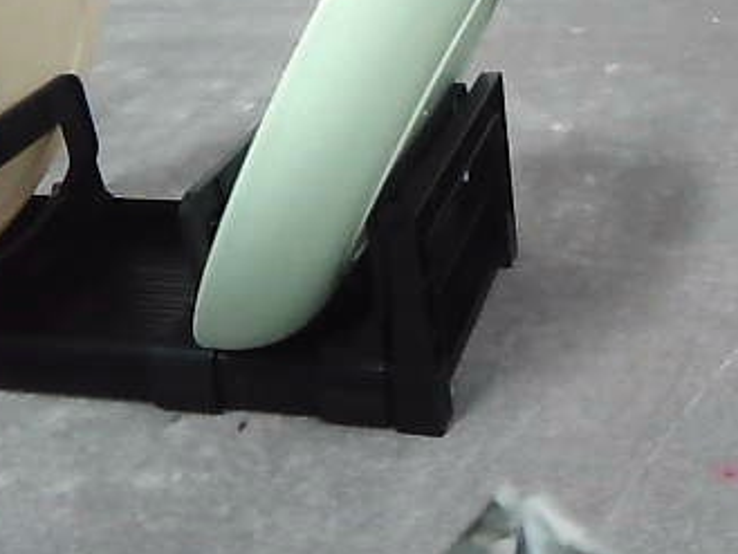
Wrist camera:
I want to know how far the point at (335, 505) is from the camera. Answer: Looks like 305 millimeters.
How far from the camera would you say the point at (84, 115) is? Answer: 443 millimeters or so.
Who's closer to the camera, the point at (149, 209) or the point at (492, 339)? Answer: The nearer one is the point at (492, 339).
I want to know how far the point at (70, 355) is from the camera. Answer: It's about 366 millimeters away.
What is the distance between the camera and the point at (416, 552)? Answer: Somewhere near 283 millimeters.
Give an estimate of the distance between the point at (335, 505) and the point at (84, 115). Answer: My estimate is 220 millimeters.
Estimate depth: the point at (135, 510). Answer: The point at (135, 510) sits about 317 millimeters away.
